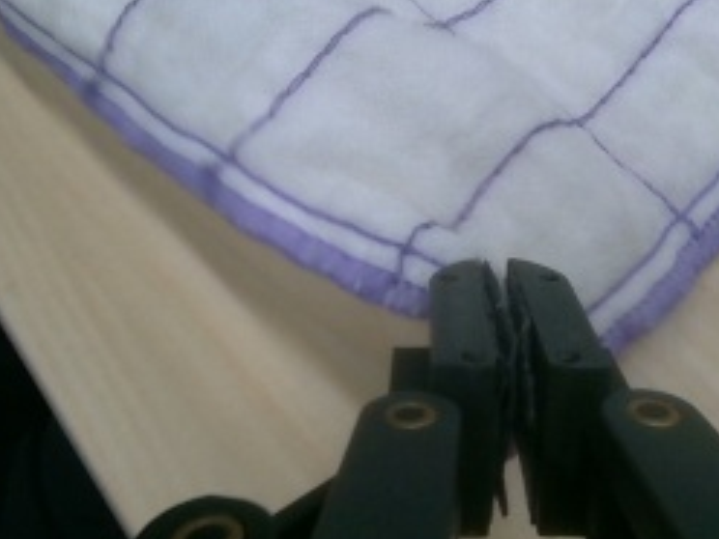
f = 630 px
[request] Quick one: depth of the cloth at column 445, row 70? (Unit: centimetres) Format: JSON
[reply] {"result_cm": 15.6}
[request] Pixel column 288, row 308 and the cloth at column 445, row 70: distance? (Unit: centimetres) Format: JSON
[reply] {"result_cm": 7.0}
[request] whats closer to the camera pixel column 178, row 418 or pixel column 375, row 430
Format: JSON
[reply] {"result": "pixel column 375, row 430"}
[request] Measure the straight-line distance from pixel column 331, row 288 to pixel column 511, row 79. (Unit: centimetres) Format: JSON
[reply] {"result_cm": 7.0}
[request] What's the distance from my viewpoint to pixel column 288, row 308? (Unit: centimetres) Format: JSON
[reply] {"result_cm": 14.6}
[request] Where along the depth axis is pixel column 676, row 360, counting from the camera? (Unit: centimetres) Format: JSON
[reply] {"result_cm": 12.8}
